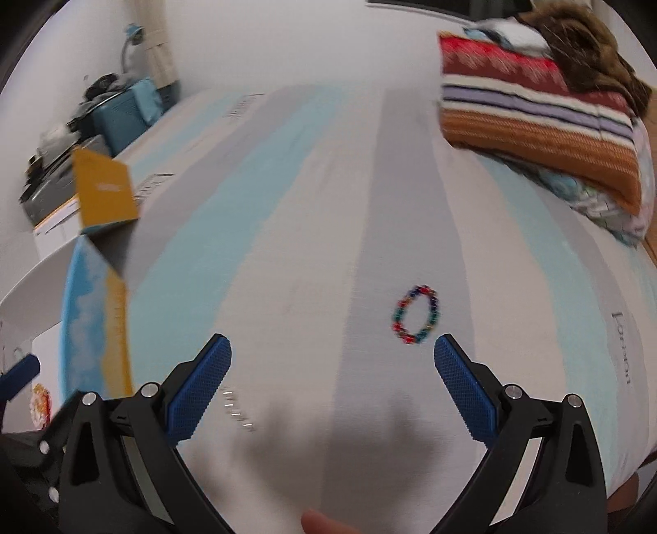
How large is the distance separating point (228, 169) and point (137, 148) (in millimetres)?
571

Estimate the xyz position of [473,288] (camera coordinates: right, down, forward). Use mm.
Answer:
(180, 27, 296)

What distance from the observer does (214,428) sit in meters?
0.191

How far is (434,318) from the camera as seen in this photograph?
0.888 ft

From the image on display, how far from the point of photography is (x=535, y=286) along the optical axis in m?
0.293

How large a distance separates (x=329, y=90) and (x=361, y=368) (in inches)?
39.07

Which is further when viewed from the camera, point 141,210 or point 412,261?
point 141,210

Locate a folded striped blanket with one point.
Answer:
[542, 123]

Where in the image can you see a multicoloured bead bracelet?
(416, 315)

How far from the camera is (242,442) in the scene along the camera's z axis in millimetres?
186

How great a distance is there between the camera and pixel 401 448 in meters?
0.185

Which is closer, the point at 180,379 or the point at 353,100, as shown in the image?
the point at 180,379

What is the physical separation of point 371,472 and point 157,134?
1.133m

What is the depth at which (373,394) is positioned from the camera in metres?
0.220

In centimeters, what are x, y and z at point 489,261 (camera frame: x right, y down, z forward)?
(22.9, -1.0, 32.7)

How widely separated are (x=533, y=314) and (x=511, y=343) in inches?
2.62

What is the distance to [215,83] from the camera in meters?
0.898

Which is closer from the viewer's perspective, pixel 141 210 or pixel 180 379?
pixel 180 379

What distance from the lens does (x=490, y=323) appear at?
0.262 meters
